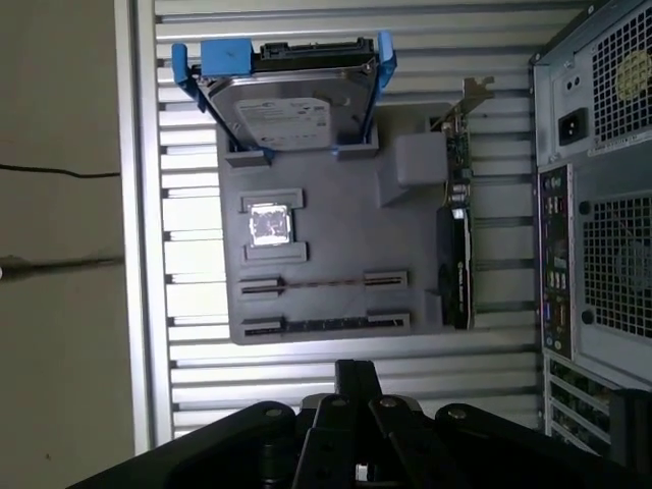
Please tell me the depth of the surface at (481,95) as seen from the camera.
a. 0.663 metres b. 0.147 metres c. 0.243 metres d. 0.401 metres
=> c
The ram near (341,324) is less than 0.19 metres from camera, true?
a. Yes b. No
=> b
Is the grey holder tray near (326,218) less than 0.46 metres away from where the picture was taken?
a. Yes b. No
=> a
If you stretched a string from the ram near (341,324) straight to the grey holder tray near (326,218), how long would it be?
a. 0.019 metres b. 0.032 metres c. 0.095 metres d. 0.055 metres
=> c
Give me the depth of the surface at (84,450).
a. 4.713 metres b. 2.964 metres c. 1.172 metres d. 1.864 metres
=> c
